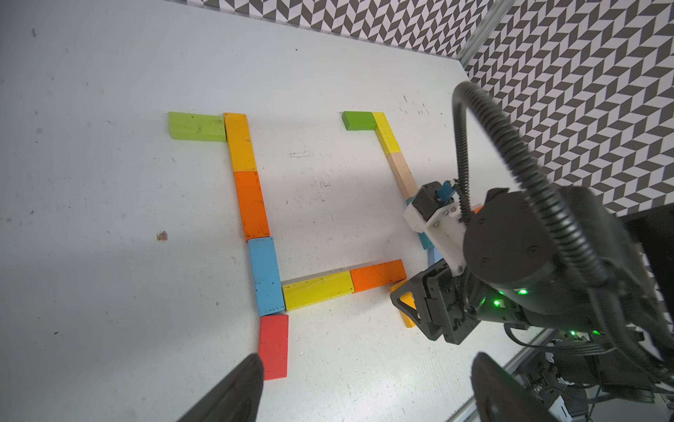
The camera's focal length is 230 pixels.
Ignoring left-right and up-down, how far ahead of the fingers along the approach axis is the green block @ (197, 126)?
10.7 in more.
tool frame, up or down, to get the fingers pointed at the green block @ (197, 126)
Go up.
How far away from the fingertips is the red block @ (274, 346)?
My estimate: 7.9 in.
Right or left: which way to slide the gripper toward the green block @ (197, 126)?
Confirmed: left.
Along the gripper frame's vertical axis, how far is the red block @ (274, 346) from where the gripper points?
Go 5.6 in down.
